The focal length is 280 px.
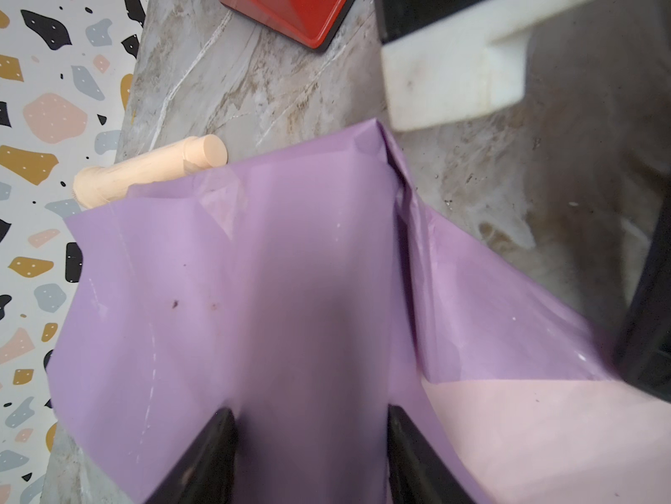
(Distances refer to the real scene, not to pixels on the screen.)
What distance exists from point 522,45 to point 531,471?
13.2 cm

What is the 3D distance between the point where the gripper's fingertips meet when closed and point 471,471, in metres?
0.08

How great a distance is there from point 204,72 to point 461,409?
0.33m

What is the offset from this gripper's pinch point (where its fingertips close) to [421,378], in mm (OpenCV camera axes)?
(48, -1, 41)

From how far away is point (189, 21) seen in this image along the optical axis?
0.30 metres

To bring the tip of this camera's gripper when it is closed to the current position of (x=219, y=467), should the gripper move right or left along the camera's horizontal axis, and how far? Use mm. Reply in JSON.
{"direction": "left", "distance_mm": 23}

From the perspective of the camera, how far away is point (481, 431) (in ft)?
0.39

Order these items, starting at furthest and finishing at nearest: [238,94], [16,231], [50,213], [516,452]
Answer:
[50,213]
[16,231]
[238,94]
[516,452]

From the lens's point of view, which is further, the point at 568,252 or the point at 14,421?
the point at 14,421

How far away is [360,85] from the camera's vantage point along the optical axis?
0.18m

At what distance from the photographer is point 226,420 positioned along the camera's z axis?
82 millimetres

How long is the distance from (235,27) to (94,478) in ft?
1.50

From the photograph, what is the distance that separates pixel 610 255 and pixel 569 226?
15mm

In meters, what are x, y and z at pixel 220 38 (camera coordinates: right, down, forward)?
(-0.109, -0.187, 0.264)

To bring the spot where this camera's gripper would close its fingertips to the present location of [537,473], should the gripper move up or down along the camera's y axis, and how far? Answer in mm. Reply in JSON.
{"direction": "down", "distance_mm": 22}

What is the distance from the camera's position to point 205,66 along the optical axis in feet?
0.89

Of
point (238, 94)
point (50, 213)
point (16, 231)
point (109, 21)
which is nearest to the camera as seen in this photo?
point (238, 94)

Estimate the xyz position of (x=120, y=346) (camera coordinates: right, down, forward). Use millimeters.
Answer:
(-105, 43, 126)

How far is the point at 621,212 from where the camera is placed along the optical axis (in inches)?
4.38

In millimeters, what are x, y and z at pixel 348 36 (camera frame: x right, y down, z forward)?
(7, -127, 187)

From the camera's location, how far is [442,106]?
73mm

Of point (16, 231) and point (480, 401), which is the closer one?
point (480, 401)

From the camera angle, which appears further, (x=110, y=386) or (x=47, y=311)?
(x=47, y=311)

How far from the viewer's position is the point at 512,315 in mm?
120

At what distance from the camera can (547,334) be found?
0.11m

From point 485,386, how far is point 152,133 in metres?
0.38

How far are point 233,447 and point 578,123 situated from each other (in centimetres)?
17.0
